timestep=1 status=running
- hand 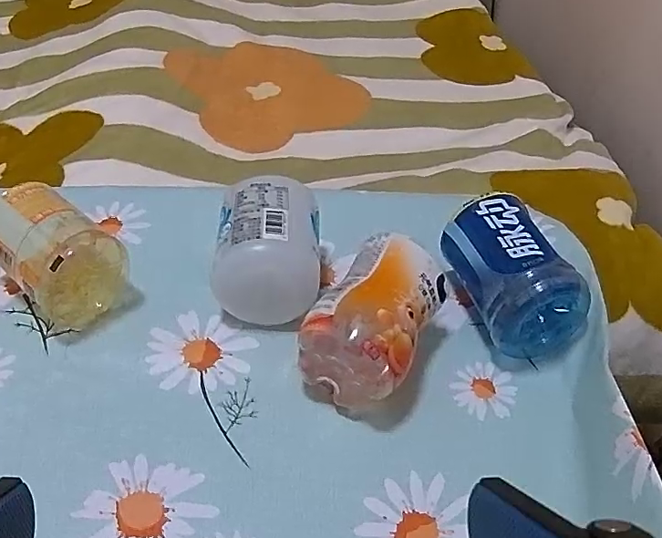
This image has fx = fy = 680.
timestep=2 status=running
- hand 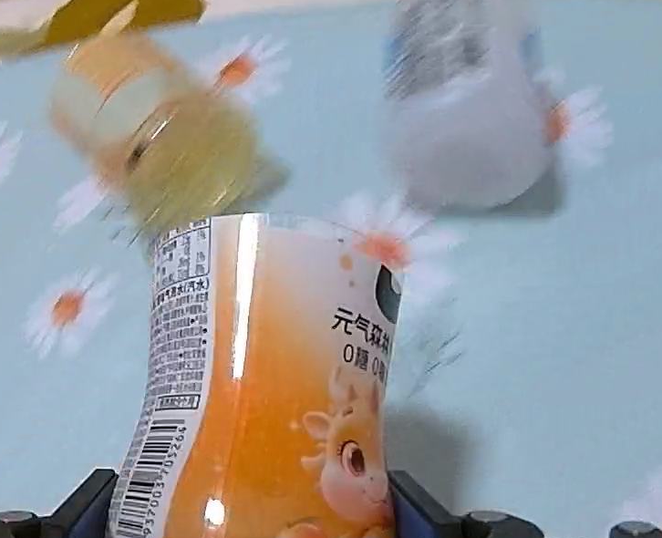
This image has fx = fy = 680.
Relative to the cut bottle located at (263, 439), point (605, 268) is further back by thirteen centimetres.
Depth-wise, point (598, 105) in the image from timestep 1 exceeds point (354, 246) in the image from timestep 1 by sixty-five centimetres.
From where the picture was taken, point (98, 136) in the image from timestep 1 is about seventy-seven centimetres away.
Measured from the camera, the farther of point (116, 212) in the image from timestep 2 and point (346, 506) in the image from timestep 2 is point (116, 212) in the image from timestep 2.
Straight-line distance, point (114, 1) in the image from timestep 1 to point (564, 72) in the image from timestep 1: eighty-two centimetres.
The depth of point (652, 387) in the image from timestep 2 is twenty-one centimetres.
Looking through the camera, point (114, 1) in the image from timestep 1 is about one hundred seven centimetres away.
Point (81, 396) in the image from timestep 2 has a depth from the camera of twenty-five centimetres.
